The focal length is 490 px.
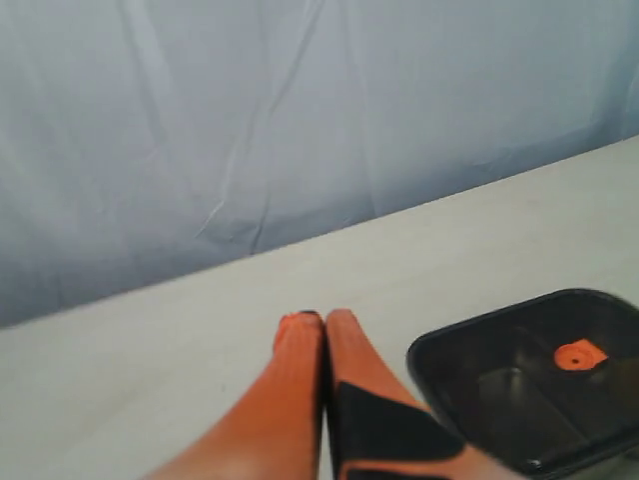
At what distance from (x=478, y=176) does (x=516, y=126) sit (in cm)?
11.0

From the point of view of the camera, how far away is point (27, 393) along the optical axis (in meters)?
0.52

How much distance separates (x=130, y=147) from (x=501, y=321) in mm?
500

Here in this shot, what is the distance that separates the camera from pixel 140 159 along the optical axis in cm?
66.7

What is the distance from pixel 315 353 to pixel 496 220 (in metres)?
0.70

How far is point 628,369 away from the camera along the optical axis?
39.9 centimetres

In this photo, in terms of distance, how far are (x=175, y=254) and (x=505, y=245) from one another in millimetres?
480

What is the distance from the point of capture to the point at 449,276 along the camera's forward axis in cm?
63.1

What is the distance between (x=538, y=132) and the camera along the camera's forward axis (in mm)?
926

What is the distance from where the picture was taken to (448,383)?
46.6 centimetres

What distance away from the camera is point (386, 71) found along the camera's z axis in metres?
0.75

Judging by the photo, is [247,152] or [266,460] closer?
[266,460]

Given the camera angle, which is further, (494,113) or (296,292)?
(494,113)

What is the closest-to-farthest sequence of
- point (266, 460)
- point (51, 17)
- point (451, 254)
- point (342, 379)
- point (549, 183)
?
1. point (266, 460)
2. point (342, 379)
3. point (51, 17)
4. point (451, 254)
5. point (549, 183)

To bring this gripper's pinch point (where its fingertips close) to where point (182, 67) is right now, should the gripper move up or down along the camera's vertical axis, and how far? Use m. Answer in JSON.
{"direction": "up", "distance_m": 0.224}

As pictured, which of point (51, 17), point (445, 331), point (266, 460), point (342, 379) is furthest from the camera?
point (51, 17)

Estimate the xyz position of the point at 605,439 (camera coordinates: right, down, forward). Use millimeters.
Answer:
(223, 172, 385)

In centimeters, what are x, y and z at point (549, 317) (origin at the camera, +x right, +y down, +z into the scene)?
(22.2, 9.6, 47.4)

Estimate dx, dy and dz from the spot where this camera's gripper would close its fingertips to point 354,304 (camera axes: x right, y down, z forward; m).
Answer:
(0.043, 0.074, 0.480)

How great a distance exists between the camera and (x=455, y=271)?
0.64 m

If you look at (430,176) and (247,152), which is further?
(430,176)

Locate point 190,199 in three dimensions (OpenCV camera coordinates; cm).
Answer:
(-18.7, -2.6, 71.8)

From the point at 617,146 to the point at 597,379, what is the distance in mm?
678

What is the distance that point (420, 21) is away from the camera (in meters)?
0.73

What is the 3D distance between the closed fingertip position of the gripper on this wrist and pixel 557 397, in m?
0.39

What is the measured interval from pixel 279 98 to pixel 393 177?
252mm

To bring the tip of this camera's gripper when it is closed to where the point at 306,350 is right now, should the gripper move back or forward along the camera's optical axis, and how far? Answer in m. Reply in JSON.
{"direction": "back", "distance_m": 0.025}
